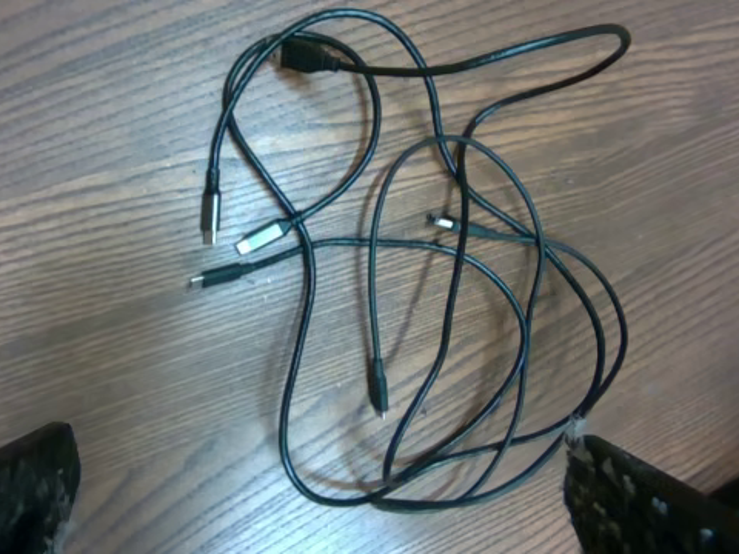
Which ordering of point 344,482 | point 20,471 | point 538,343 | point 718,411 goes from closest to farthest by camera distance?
point 20,471 → point 344,482 → point 538,343 → point 718,411

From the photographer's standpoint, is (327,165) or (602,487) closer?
(602,487)

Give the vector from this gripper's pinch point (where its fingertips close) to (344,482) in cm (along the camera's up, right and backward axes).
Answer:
(-9.9, -0.8, -22.8)

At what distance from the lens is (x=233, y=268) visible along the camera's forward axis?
29.0cm

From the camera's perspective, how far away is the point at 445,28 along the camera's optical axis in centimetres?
33.4

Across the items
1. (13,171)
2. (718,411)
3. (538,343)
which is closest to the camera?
(13,171)

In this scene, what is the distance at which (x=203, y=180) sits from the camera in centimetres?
28.3

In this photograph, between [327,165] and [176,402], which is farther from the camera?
[327,165]

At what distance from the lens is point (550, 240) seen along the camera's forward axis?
36.4 cm

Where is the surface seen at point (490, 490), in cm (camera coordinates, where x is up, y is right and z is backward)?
(-15.2, 8.5, -36.2)

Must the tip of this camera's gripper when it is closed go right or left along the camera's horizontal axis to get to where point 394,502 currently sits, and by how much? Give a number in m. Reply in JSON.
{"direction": "right", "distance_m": 0.025}

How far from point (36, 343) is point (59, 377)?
22 millimetres

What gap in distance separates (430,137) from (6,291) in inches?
10.40

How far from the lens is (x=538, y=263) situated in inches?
14.43

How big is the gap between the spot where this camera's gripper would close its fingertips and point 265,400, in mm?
218

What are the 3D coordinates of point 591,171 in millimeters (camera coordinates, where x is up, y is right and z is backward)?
(77, 162, -380)

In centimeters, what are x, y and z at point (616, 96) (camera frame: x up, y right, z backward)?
(13.4, 18.2, -38.5)

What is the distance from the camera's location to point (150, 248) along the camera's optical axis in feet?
0.901

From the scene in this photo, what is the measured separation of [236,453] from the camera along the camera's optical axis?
29.7 cm

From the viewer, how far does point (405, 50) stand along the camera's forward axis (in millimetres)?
325

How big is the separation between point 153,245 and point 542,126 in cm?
27.4

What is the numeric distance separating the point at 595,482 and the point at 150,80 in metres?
0.283

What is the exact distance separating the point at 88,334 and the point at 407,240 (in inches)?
7.80

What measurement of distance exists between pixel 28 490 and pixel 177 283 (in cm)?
21.5

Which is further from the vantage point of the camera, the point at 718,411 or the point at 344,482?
the point at 718,411

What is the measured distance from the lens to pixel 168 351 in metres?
0.280

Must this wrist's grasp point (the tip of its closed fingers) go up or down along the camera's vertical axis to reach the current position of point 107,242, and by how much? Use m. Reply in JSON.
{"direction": "up", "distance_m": 0.053}
